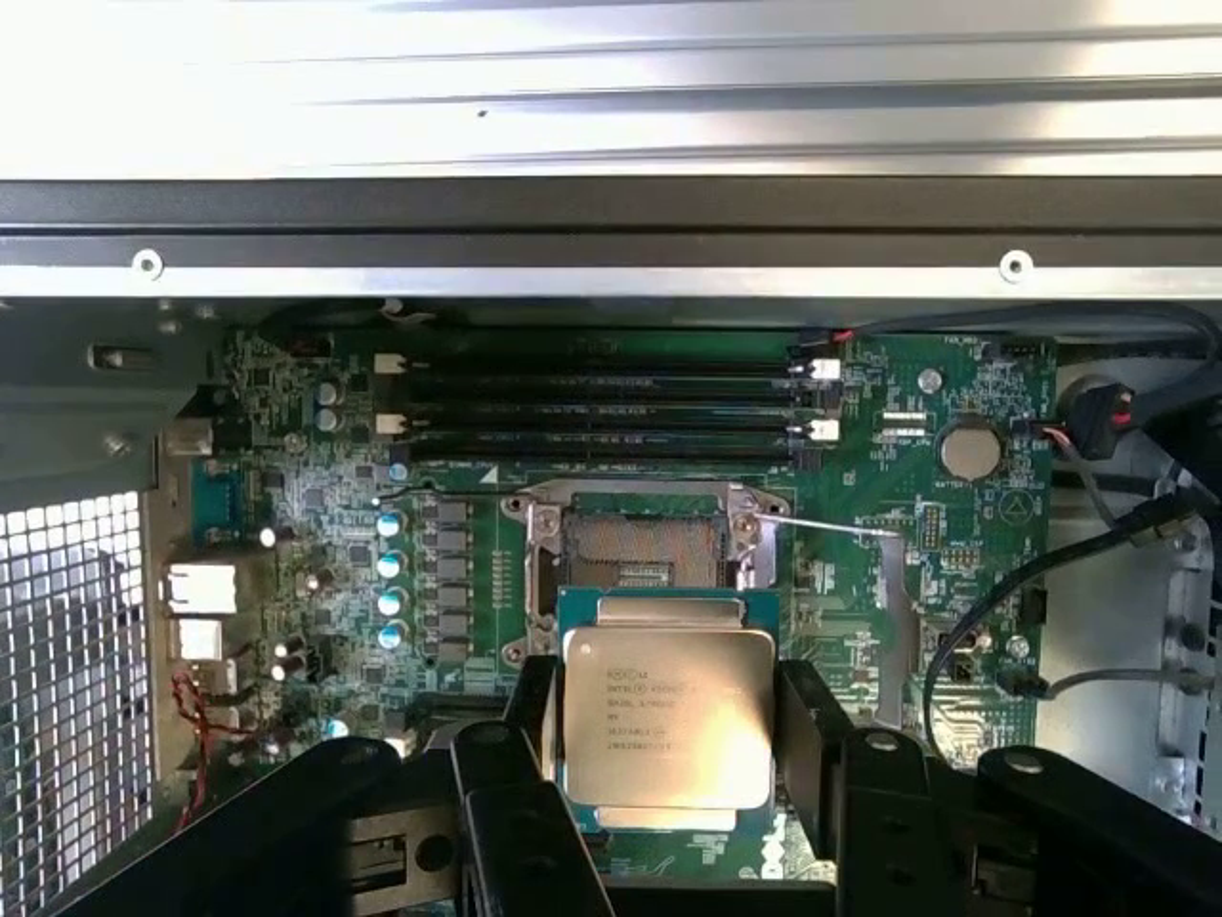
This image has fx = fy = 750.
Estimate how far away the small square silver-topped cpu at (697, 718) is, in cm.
14.2
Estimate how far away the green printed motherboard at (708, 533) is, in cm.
27.3
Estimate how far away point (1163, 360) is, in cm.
27.7
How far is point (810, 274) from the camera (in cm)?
11.7
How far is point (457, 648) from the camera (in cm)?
27.6
